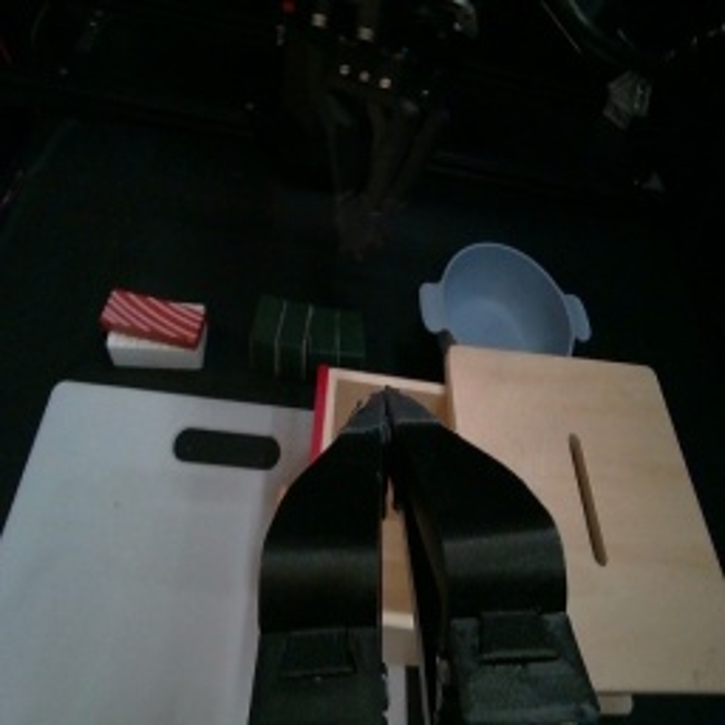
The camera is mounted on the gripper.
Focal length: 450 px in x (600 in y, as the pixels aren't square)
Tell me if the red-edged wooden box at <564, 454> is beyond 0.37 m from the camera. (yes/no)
no

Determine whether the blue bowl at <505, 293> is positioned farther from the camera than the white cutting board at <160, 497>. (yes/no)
yes

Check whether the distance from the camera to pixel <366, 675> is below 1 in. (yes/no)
no

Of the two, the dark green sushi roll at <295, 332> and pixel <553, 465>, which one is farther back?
That's the dark green sushi roll at <295, 332>.

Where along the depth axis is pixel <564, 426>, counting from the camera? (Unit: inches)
That's 10.7 in.

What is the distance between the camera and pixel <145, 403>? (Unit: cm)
I'd estimate 35.6 cm.

